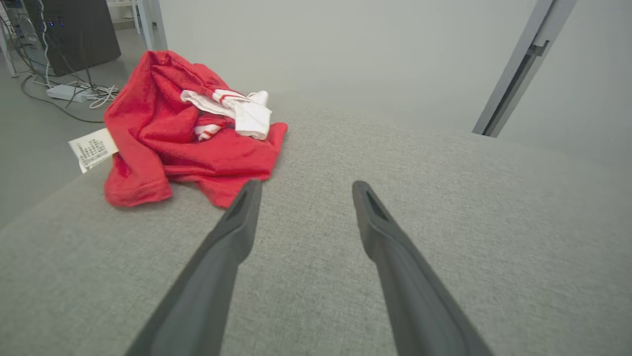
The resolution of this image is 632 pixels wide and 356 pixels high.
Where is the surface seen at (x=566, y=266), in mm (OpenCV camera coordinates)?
(204, 77, 185)

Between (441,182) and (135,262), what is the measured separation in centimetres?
28.5

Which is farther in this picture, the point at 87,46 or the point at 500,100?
the point at 87,46

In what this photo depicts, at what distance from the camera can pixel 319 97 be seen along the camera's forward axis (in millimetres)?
735

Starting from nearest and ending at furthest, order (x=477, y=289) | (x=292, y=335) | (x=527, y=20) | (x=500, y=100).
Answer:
(x=292, y=335) < (x=477, y=289) < (x=527, y=20) < (x=500, y=100)

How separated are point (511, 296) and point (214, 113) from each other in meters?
0.299

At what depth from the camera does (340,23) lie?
24.29 inches

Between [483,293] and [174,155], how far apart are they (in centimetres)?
27.1

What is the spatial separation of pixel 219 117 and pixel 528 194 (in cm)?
34.3

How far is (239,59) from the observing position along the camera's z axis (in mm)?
742

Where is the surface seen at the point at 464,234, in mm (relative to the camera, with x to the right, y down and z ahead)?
(127, 54, 204)

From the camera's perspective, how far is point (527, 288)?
17.0cm

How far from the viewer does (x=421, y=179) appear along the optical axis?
0.855 ft

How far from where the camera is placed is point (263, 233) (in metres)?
0.193

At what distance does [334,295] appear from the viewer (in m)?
0.159

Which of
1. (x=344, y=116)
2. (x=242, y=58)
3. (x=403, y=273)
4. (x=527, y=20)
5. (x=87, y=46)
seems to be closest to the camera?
(x=403, y=273)

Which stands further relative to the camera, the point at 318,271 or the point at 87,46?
the point at 87,46

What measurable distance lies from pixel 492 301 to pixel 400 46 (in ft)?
2.004

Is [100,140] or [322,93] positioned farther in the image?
[322,93]

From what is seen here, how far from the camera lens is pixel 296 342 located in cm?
13.8

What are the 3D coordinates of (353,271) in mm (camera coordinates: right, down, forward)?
(27, 72, 173)

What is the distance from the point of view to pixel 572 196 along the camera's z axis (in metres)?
0.259

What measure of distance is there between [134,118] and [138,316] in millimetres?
186
